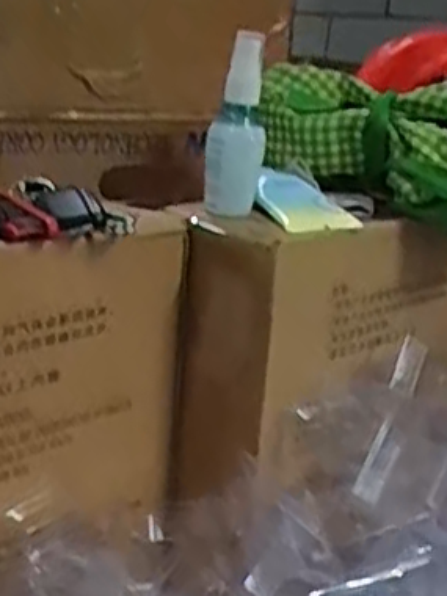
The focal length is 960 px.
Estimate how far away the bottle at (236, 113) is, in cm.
64.5
